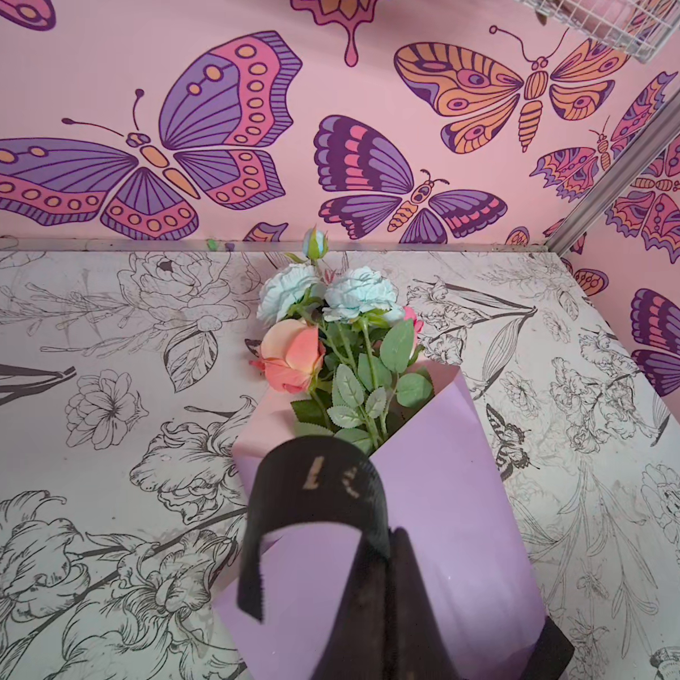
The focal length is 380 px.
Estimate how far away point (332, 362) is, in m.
0.377
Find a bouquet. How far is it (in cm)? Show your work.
Pixel: (339, 350)
Edges: (291, 393), (396, 289)
Apparent span = √((396 − 291)² + (393 − 289)²) = 148 px
True span ≈ 13.5 cm
Depth = focal length × true span / apparent span = 380 × 13.5 / 148 = 34.7 cm
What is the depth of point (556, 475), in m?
0.459
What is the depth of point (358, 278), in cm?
35.7
